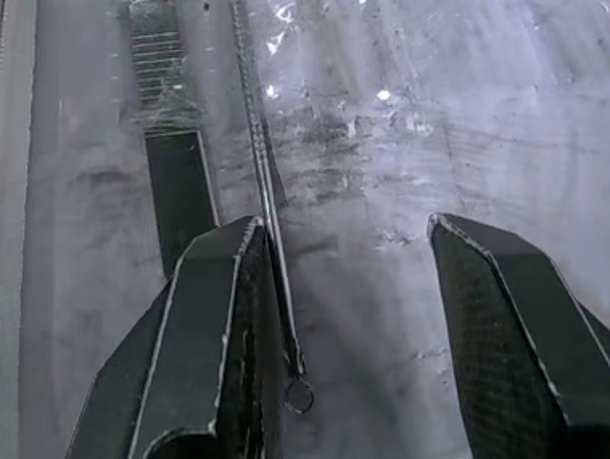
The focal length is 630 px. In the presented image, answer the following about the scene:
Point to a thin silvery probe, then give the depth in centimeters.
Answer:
(255, 116), 11.5 centimeters

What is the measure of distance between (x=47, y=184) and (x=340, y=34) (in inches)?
2.47

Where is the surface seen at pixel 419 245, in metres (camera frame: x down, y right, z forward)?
(0.003, 0.019, 0.107)

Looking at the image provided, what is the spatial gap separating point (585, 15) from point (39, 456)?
130mm

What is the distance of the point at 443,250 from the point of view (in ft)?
0.327

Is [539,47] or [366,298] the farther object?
[539,47]

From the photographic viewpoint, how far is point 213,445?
5.9cm

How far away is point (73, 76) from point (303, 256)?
0.057 metres

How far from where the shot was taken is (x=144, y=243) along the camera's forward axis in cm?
10.6

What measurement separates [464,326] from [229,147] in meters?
0.051

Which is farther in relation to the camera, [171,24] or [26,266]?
[171,24]

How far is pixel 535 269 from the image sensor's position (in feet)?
0.244

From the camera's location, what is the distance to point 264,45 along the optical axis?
0.121 m

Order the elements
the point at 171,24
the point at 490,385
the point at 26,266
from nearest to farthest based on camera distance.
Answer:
1. the point at 490,385
2. the point at 26,266
3. the point at 171,24

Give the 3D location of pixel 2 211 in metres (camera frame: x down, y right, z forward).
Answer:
(-0.003, -0.052, 0.106)

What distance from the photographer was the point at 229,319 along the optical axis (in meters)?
0.068

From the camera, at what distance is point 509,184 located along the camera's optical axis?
11.3cm

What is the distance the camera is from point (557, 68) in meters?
0.124
